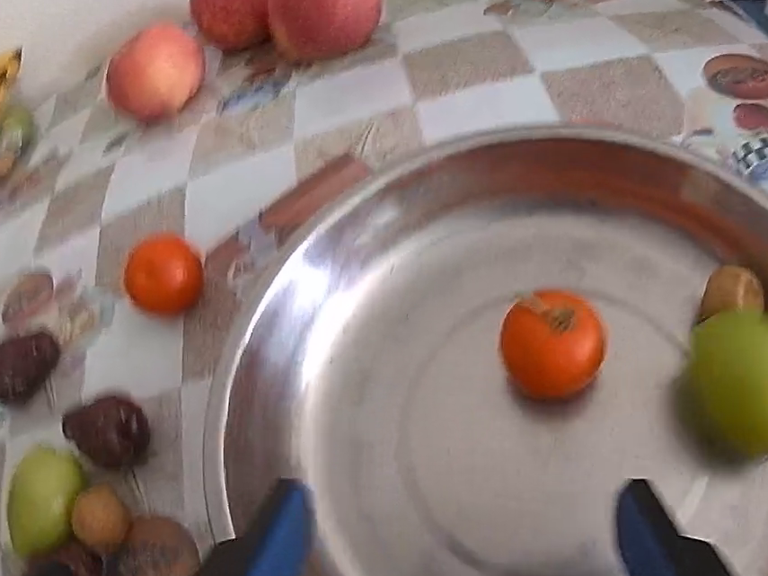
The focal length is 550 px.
### From the camera's view, is the claim 'the green fruit @ (753, 375) is not left of the orange @ (552, 334)' mistaken?
No

### Would light from a torch held at the orange @ (552, 334) have to travel left or right across the picture to reach the green fruit @ (753, 375)?
Right

